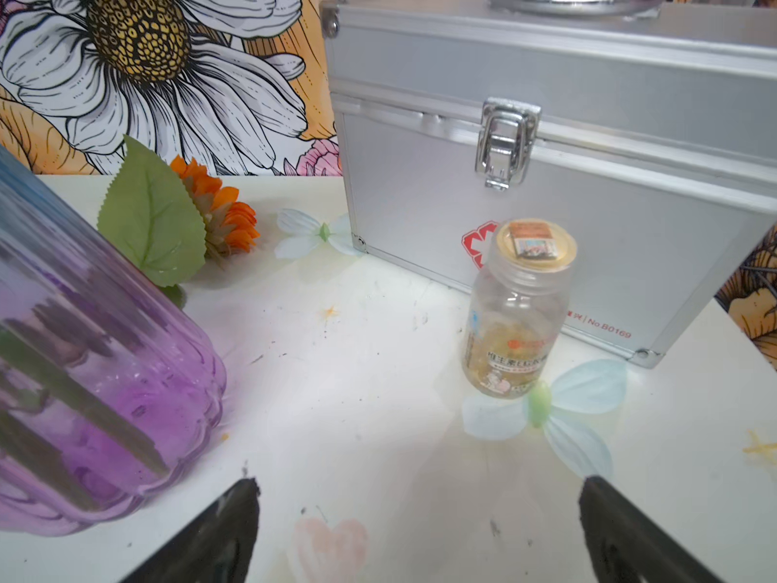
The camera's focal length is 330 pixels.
Tell me the gap between the fingertips and the vase. -> 139 mm.
Estimate the sideways and vertical offset of the orange flower seen at (228, 215) from the gripper's line of sight. -> Left 163 mm; up 28 mm.
Distance, please: fingertips to the metal box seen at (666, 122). -> 171 mm.
After going 91 mm forward, am I still short of the orange flower seen at (228, 215)? -> Yes.
